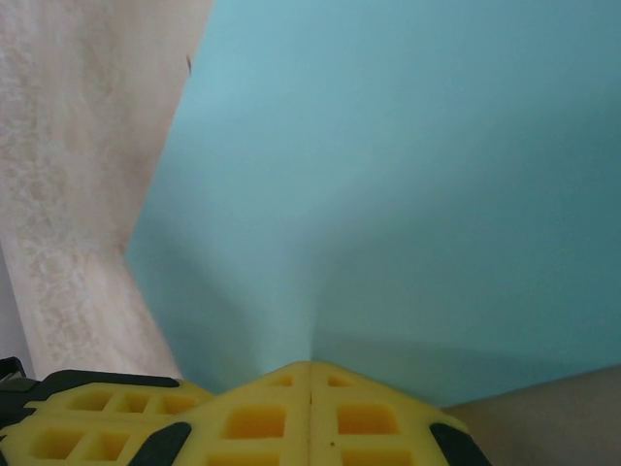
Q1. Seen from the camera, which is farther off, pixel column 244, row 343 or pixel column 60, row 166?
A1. pixel column 60, row 166

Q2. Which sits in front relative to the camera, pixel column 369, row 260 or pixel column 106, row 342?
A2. pixel column 369, row 260

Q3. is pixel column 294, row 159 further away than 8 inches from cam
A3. no

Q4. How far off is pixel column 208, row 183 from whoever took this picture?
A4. 4.8 inches

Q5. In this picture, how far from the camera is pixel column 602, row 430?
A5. 2.4 inches

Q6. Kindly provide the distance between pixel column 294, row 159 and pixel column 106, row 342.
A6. 8.5 inches

